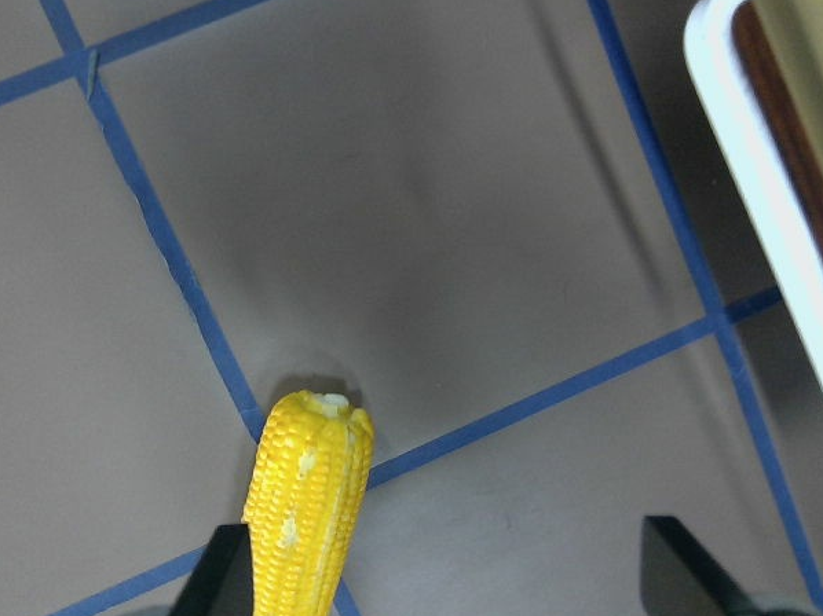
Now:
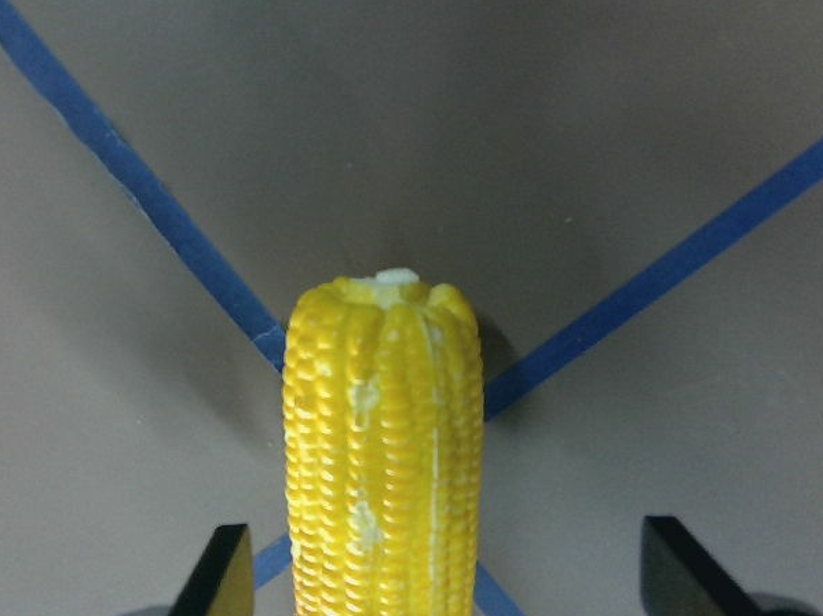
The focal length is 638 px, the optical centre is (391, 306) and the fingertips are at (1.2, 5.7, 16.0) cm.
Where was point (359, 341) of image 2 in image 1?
[312, 433]
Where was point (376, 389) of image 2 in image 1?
[314, 459]
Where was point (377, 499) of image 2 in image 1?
[300, 519]
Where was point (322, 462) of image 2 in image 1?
[274, 493]
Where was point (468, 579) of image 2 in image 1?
[336, 578]
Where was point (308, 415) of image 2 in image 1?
[273, 466]
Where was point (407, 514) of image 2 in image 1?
[313, 530]
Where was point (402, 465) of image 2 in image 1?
[317, 502]
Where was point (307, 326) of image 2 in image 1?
[284, 417]
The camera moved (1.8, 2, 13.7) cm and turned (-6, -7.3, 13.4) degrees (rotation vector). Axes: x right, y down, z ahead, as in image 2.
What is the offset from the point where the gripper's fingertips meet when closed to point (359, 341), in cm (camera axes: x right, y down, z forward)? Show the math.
Same point in image 1: (312, 433)
Lens distortion: small
Without the rotation = (312, 433) rotated by (6, 7.3, -13.4) degrees = (417, 370)
Parallax in x = 417 - 359 = 58 px
Pixels from centre = 417 - 391 = 26 px
Depth = (focal length × move right - pixels from centre × move ahead) / parallax = (638 × 1.8 - 26 × 13.7) / 58 = (1148.4 - 356.2) / 58 = 792.2 / 58 = 13.7 cm
Right of the camera = (x - centre x) × depth / focal length = (359 - 391) × 13.7 / 638 = -0.7 cm
Down from the camera = (y - centre y) × depth / focal length = (341 - 306) × 13.7 / 638 = 0.8 cm
Offset = (right, down, depth) - fingertips = (-0.7, 0.8, 13.7) - (1.2, 5.7, 16.0) = (-1.9, -4.9, -2.3) cm
Between the fingers? no
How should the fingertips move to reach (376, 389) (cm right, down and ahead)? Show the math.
Same point in image 1: (314, 459)
Lens distortion: small
Without the rotation = (314, 459) rotated by (6, 7.3, -13.4) degrees = (425, 394)
Parallax in x = 425 - 376 = 49 px
Pixels from centre = 425 - 391 = 34 px
Depth = (focal length × move right - pixels from centre × move ahead) / parallax = (638 × 1.8 - 34 × 13.7) / 49 = (1148.4 - 465.8) / 49 = 682.6 / 49 = 13.9 cm
Right of the camera = (x - centre x) × depth / focal length = (376 - 391) × 13.9 / 638 = -0.3 cm
Down from the camera = (y - centre y) × depth / focal length = (389 - 306) × 13.9 / 638 = 1.8 cm
Offset = (right, down, depth) - fingertips = (-0.3, 1.8, 13.9) - (1.2, 5.7, 16.0) = (-1.5, -3.9, -2.1) cm
Between the fingers? no
